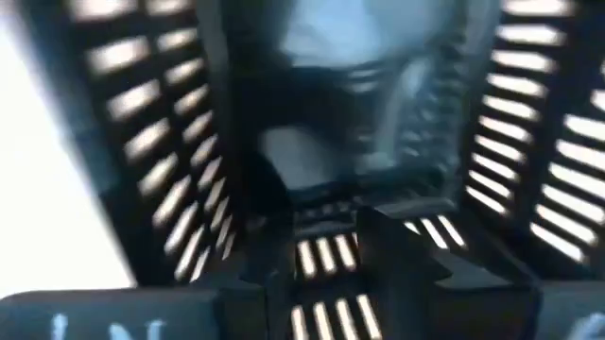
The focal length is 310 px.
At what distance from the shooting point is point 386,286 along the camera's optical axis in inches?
3.27

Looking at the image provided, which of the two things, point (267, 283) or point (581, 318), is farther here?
point (267, 283)

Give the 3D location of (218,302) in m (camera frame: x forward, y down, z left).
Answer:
(0.034, 0.015, 0.009)

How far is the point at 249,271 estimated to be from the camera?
6.2 centimetres

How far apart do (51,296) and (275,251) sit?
0.043 meters

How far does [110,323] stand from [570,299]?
52 millimetres

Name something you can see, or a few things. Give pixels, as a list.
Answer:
- black basket (529, 150)

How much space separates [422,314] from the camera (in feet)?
0.211

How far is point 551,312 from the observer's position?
0.035m

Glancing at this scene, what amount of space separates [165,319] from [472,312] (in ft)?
0.150

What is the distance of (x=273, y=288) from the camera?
0.063 meters

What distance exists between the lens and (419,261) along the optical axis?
0.067 m

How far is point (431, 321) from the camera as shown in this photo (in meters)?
0.061

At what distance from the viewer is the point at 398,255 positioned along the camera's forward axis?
7.4cm

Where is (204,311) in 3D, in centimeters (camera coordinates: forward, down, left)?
(3.4, 1.6, 1.1)
